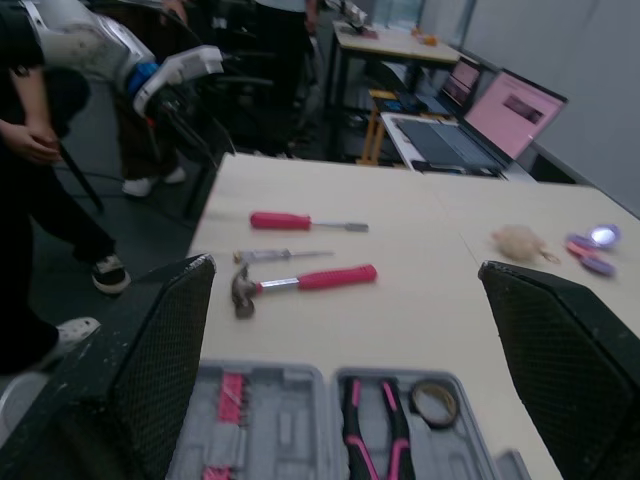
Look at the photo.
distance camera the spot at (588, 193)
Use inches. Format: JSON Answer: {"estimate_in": 32.1}
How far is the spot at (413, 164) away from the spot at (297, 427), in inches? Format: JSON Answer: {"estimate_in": 33.9}
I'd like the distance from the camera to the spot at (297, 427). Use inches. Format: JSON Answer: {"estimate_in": 12.4}
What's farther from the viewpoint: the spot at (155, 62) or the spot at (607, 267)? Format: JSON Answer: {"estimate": "spot at (607, 267)"}
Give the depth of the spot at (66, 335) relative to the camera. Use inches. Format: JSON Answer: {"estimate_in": 44.2}
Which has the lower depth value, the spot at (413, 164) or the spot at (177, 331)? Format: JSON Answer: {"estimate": "spot at (177, 331)"}
